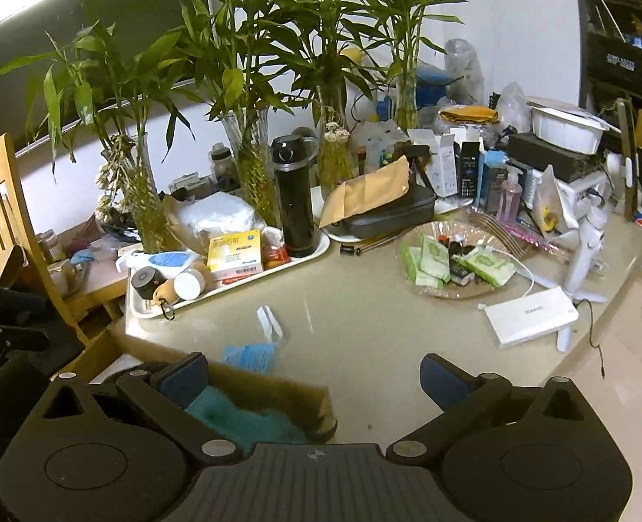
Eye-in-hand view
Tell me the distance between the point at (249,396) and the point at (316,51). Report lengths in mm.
That's roughly 706 millimeters.
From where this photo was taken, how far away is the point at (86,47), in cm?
Its depth is about 30.6 centimeters.
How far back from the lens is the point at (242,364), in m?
It's 0.415 meters away.
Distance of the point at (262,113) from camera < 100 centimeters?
yes
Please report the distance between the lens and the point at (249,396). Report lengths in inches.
The camera is 9.6 inches from the point at (249,396).
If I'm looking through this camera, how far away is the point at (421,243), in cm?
I'd estimate 60.1 centimeters.
